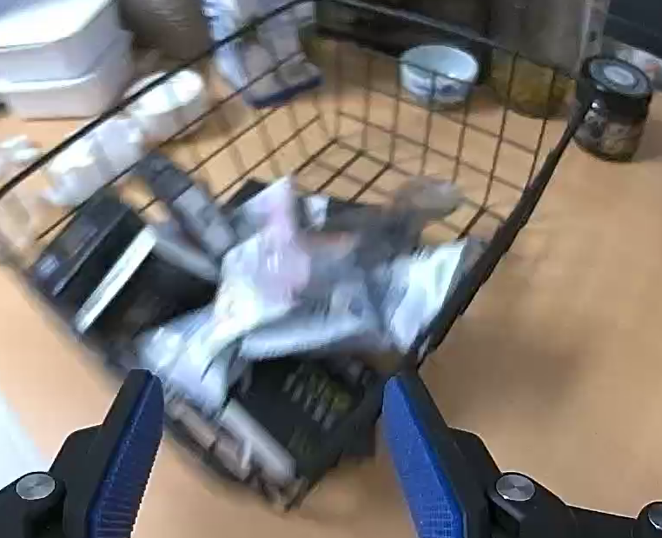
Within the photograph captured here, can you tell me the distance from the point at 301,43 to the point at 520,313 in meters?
0.286

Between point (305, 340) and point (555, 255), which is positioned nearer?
point (305, 340)

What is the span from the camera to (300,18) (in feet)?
1.356

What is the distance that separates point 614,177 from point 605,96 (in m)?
0.064

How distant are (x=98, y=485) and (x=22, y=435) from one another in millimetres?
1189

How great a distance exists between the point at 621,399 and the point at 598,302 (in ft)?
0.220

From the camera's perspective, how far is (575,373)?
283mm

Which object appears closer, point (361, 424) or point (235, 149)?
point (361, 424)

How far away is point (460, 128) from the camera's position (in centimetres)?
42.5

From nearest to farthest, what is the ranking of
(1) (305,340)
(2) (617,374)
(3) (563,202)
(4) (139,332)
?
(1) (305,340) < (4) (139,332) < (2) (617,374) < (3) (563,202)

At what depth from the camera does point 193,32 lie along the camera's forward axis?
19.44 inches

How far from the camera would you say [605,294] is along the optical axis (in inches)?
12.40

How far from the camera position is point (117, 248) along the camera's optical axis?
251 millimetres

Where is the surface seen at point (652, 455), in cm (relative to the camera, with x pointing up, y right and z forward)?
(-10.4, 18.0, 24.6)

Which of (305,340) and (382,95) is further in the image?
(382,95)

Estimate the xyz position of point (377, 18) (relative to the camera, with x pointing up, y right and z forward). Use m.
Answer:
(0.238, 0.049, 0.475)

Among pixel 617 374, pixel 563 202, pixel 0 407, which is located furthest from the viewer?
pixel 0 407

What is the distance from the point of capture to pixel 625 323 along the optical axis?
0.985ft

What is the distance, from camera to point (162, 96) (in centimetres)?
42.1

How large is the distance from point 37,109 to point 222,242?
338 millimetres

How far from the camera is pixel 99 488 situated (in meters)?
0.075

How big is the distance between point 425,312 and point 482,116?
0.932 feet

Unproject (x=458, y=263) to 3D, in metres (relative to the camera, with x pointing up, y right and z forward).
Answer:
(0.002, 0.052, 0.217)
